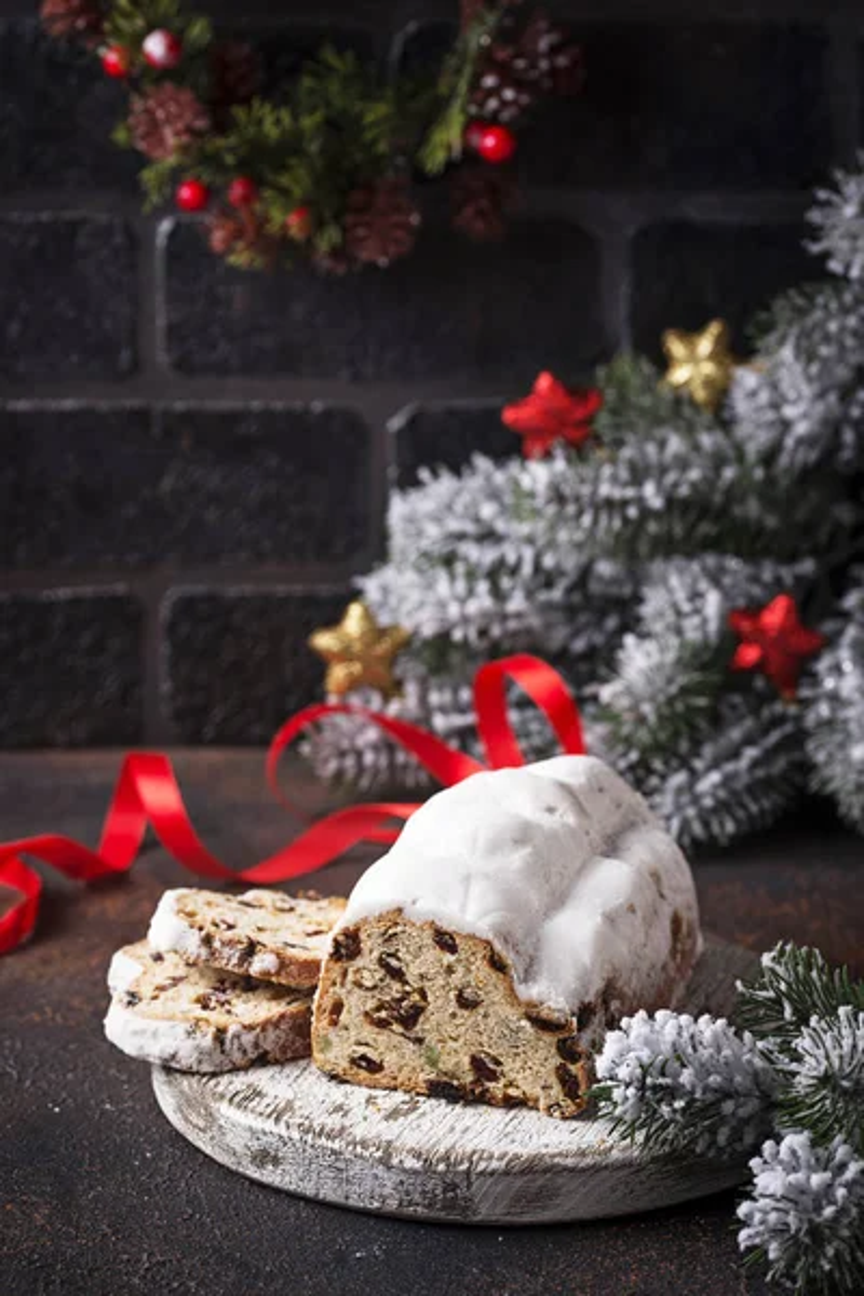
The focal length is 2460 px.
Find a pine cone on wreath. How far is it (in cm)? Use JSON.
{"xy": [381, 221], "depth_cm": 140.4}
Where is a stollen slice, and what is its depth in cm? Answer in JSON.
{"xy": [201, 1014], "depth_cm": 99.2}
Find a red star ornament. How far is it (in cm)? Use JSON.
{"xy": [774, 642], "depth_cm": 131.6}
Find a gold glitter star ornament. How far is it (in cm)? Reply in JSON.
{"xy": [359, 653], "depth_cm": 138.9}
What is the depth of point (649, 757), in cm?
130.8
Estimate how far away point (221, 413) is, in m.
1.499
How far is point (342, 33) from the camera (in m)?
1.449
